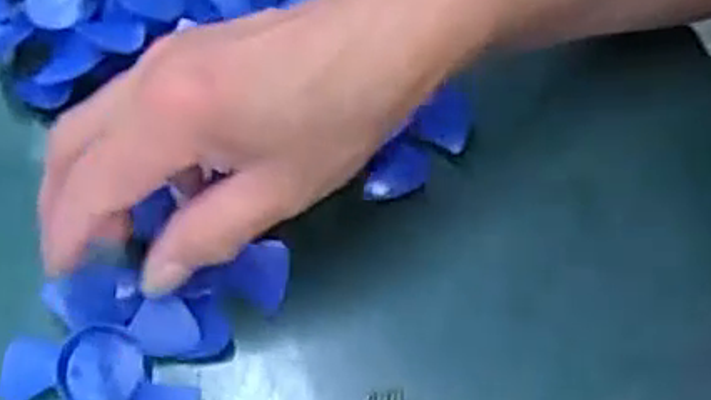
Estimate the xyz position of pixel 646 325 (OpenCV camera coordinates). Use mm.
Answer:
(109, 47, 403)

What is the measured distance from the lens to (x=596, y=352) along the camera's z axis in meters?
0.402

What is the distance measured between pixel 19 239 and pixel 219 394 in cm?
10.4

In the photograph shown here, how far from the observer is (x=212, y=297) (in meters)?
0.396

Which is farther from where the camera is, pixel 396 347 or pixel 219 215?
pixel 396 347

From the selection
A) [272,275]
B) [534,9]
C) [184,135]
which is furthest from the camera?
[272,275]

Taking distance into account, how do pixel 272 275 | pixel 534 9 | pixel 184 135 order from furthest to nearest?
pixel 272 275, pixel 534 9, pixel 184 135

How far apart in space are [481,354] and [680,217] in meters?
0.094

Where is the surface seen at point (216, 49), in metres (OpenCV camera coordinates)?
(-0.044, -0.047, 0.329)

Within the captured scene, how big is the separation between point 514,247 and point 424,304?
0.139ft

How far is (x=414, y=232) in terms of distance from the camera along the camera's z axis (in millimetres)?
422

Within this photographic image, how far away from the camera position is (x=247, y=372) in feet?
1.299

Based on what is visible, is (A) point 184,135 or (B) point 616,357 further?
(B) point 616,357

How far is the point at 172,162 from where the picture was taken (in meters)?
0.329

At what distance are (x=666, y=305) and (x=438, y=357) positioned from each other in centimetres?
8.8

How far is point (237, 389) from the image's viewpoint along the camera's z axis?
39.3 centimetres

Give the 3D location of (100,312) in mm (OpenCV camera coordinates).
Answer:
(-94, 42, 386)

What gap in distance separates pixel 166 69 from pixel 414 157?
11.9 cm

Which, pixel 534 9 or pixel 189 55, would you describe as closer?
pixel 189 55

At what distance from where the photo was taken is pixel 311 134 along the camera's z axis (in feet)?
1.104

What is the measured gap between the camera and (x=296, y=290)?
409mm

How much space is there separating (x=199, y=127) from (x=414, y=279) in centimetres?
12.7

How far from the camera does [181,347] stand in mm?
387
